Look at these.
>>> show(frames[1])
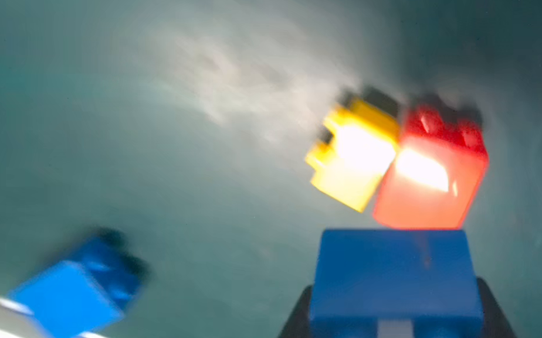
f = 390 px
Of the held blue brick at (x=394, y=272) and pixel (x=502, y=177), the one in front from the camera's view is the held blue brick at (x=394, y=272).
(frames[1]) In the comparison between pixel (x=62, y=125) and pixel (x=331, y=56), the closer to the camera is pixel (x=331, y=56).
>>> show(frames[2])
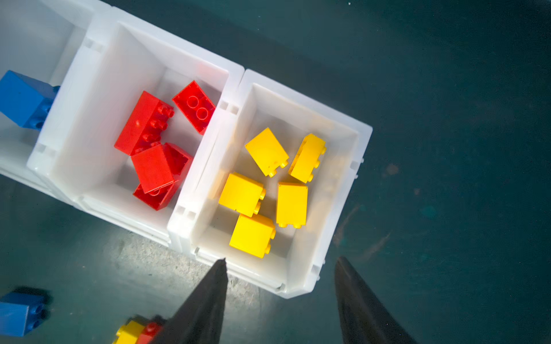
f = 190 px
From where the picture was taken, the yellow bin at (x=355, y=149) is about 17 centimeters away.
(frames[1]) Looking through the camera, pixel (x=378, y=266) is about 8 centimeters away.
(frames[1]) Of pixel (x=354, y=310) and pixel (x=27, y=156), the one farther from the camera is pixel (x=27, y=156).
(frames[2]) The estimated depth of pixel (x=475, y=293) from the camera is 25 centimeters.
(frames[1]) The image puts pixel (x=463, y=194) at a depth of 14 centimeters.
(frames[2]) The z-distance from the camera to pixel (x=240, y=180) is 20 centimeters.
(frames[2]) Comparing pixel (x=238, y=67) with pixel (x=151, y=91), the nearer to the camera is pixel (x=238, y=67).
